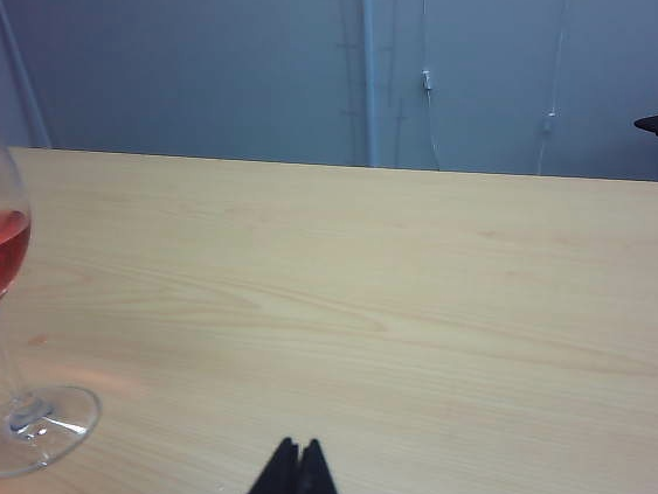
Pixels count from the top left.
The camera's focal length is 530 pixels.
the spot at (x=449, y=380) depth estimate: 35.6 cm
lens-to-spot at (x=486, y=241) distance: 54.5 cm
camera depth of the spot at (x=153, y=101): 262.4 cm
